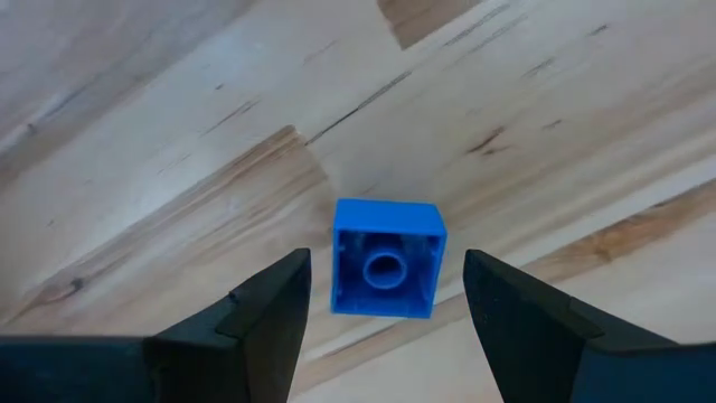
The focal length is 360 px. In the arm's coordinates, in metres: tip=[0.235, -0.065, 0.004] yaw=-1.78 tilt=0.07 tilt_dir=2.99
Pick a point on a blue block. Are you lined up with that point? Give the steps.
Blue block: at (385, 260)
Going straight down, the gripper lands at: (393, 263)
Gap right in the image ~ -0.003 m
Gap up in the image ~ -0.003 m
Image right, in the arm's axes = (cos(yaw), sin(yaw)) = (cos(-1.78), sin(-1.78)) = (-0.208, -0.978)
Image up, in the arm's axes = (-sin(yaw), cos(yaw)) = (0.978, -0.208)
Move = gap right * image right + gap up * image up = -0.003 * (-0.208, -0.978) + (-0.003) * (0.978, -0.208) = (-0.002, 0.004) m
Goal = tip + move = (0.235, -0.065) + (-0.002, 0.004) = (0.233, -0.061) m
Distance to move = sqrt((-0.002)**2 + 0.004**2) = 0.004 m
Lined up (within 0.02 m)? 0.004 < 0.02, so yes
